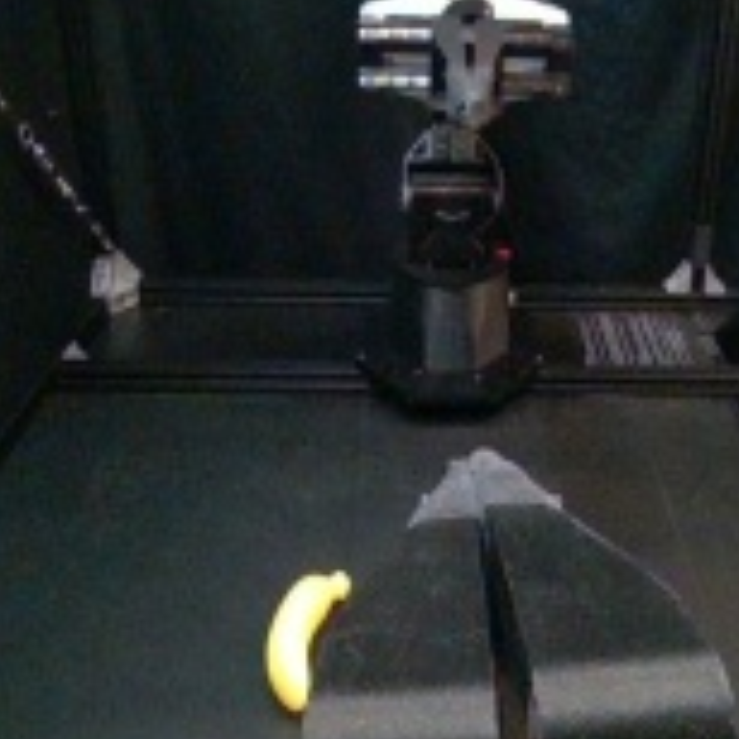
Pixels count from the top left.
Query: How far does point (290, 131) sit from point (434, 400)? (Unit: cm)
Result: About 40.2 centimetres.
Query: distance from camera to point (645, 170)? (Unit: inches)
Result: About 38.3 inches.
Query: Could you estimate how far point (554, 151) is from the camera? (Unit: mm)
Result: About 981 millimetres.
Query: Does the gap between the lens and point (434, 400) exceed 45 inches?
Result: Nope.
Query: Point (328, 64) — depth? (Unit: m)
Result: About 0.986 metres.
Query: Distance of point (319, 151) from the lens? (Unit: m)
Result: About 1.023 metres.
